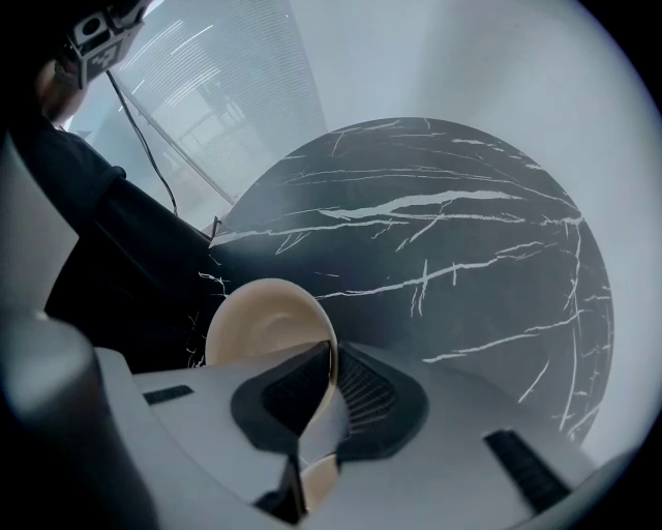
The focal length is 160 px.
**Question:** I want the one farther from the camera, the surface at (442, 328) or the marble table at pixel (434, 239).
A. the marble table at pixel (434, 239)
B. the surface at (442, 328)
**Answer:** A.

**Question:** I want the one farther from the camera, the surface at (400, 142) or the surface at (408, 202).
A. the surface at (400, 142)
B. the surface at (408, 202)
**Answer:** A.

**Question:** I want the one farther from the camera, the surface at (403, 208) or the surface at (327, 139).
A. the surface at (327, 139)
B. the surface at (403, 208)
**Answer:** A.

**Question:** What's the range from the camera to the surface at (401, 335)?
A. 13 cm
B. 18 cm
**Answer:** A.

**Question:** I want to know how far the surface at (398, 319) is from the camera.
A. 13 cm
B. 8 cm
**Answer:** A.

